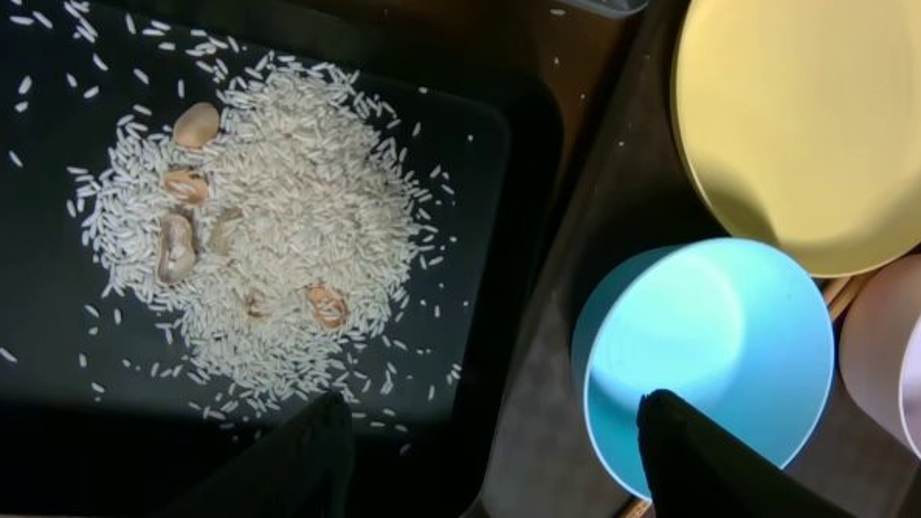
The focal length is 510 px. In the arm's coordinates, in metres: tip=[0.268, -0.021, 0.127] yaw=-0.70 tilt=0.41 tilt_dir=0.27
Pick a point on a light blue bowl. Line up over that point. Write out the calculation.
Light blue bowl: at (703, 321)
Going straight down, the gripper lands at: (418, 278)
Offset right in the image: about 0.143 m
Offset up in the image: about -0.027 m
Image right, in the arm's axes = (cos(yaw), sin(yaw)) = (cos(-0.70), sin(-0.70)) = (0.765, -0.644)
Image up, in the arm's axes = (-sin(yaw), cos(yaw)) = (0.644, 0.765)
Move = offset right * image right + offset up * image up = 0.143 * (0.765, -0.644) + (-0.027) * (0.644, 0.765) = (0.092, -0.113) m
Target = tip + move = (0.268, -0.021) + (0.092, -0.113) = (0.360, -0.134) m
Length of the move = sqrt(0.092^2 + (-0.113)^2) = 0.146 m
Lined up already (within 0.02 m)? 0.146 >= 0.02, so no
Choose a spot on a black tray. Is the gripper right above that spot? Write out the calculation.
Black tray: at (96, 458)
Going straight down, the gripper lands at: (418, 278)
Offset right in the image: about -0.129 m
Offset up in the image: about -0.066 m
Image right, in the arm's axes = (cos(yaw), sin(yaw)) = (cos(-0.70), sin(-0.70)) = (0.765, -0.644)
Image up, in the arm's axes = (-sin(yaw), cos(yaw)) = (0.644, 0.765)
Move = offset right * image right + offset up * image up = -0.129 * (0.765, -0.644) + (-0.066) * (0.644, 0.765) = (-0.141, 0.033) m
Target = tip + move = (0.268, -0.021) + (-0.141, 0.033) = (0.127, 0.012) m
Length of the move = sqrt((-0.141)^2 + 0.033^2) = 0.145 m
Lined up (within 0.02 m)? 0.145 >= 0.02, so no
